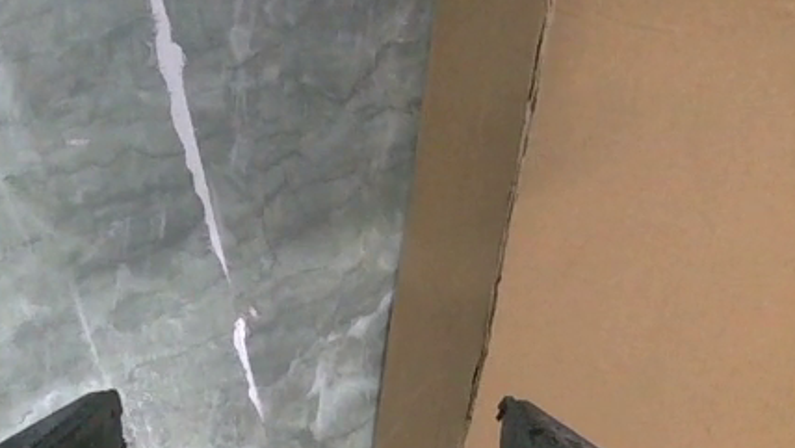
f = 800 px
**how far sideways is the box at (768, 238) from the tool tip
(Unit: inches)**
5.3 inches to the right.

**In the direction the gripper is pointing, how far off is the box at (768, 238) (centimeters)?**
9.2 centimeters.

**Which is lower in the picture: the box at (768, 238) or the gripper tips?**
The gripper tips.

